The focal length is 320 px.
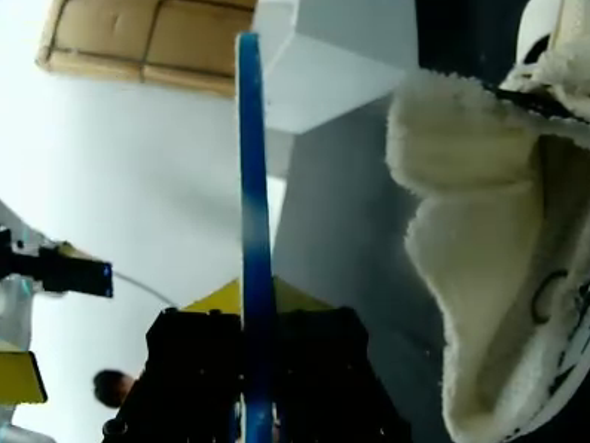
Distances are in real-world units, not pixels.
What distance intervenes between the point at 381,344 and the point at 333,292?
125mm

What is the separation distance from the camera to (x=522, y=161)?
117 millimetres

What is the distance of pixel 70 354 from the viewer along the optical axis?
1.357 m

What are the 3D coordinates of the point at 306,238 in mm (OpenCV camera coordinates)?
(20, 29, 534)

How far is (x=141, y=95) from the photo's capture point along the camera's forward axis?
125.8cm

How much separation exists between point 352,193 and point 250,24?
1.172m

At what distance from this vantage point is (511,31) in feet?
0.542

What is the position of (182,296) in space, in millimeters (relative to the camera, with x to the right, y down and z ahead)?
(-565, 402, 1519)

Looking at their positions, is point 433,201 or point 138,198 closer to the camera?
point 433,201

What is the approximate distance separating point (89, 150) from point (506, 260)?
62.49 inches

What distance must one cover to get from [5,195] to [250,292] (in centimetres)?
186.2

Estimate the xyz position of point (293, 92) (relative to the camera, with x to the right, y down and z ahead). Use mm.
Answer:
(0, -169, 392)

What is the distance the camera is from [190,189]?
141.4 centimetres

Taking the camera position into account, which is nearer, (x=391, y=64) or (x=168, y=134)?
(x=391, y=64)

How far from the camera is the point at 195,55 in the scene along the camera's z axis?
3.840ft

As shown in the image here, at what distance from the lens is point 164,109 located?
1300mm

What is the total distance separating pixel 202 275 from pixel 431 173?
152.7 centimetres

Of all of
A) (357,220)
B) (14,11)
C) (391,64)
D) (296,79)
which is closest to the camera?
(391,64)

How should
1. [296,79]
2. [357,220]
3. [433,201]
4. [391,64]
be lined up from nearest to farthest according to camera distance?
[433,201]
[391,64]
[296,79]
[357,220]

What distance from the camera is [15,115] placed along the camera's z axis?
108.9cm

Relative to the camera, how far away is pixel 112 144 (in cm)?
127.0

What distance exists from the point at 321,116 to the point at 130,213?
1213 millimetres

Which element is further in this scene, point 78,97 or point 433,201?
point 78,97
